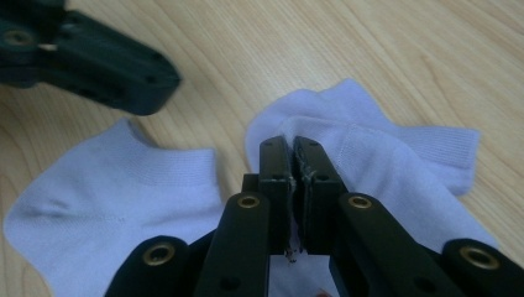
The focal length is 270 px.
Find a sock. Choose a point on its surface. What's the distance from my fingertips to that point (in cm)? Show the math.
Where the fingertips would meet: at (282, 164), depth ≈ 11.2 cm
Sock: at (126, 192), depth ≈ 12.6 cm
Ahead = object depth - fingertip depth = 12.6 - 11.2 = 1.4 cm
Right of the fingertips ≈ -7.2 cm
Down from the fingertips ≈ 1.4 cm
Distance = √(ahead² + right² + down²) = √(1.4² + (-7.2)² + 1.4²) = 7.5 cm
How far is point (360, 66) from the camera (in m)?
0.15
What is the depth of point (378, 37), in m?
0.16
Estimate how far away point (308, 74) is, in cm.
15.1
